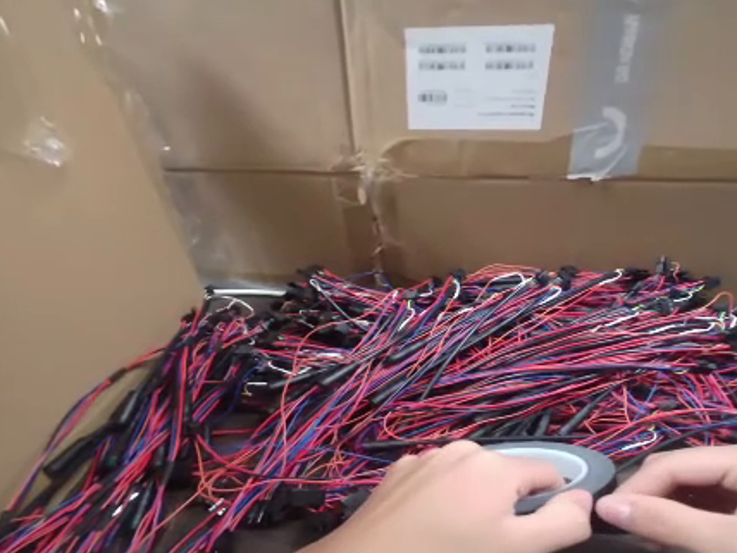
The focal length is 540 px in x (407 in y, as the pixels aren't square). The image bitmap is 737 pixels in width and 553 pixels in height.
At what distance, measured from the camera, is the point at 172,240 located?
501mm

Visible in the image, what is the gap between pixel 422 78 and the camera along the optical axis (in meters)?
0.433

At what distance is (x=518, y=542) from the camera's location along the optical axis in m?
0.177

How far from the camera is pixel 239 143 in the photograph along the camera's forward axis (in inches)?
19.90

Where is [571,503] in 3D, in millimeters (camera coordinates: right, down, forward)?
(83, 121, 194)

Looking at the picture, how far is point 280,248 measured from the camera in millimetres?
569

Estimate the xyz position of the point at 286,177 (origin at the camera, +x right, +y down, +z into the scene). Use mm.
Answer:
(-68, -108, 514)

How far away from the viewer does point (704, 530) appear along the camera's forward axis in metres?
0.164

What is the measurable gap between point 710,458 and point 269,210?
1.481 feet

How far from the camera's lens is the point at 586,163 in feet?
1.408

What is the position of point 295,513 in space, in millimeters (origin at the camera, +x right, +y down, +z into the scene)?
(-41, 176, 279)

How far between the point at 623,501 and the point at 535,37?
0.384 m

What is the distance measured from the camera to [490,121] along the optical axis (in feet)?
1.419

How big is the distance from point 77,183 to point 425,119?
247 mm

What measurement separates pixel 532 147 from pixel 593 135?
4.4cm

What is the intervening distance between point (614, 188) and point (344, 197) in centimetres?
22.6

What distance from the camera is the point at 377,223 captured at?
1.696 ft
